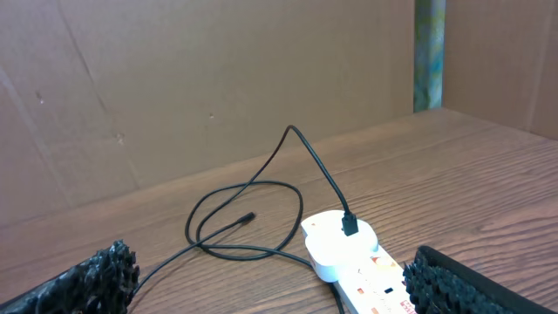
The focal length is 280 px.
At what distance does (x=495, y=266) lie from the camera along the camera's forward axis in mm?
278

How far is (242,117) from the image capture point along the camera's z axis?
1.975 feet

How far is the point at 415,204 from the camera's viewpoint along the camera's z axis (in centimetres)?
38.3

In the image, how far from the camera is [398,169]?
471 mm

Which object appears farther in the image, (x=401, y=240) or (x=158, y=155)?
(x=158, y=155)

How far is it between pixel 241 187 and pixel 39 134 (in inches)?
15.92

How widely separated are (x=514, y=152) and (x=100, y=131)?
2.420 feet

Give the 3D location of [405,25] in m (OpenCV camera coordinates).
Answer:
(0.275, -0.276, 0.598)

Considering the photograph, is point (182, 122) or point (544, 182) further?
point (182, 122)

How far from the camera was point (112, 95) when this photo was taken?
539mm

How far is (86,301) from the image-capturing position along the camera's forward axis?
70 millimetres

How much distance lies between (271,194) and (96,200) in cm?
40.0

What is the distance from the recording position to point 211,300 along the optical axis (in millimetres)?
312

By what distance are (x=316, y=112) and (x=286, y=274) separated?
394mm

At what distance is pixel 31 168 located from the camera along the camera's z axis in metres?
0.557

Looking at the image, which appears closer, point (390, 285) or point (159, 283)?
point (390, 285)

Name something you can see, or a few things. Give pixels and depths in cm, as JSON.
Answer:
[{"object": "brown cardboard wall", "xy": [219, 79], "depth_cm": 56.6}, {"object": "socket", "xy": [370, 275], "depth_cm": 26.6}]

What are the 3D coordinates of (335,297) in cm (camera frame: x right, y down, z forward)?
(5.9, 14.3, 28.2)
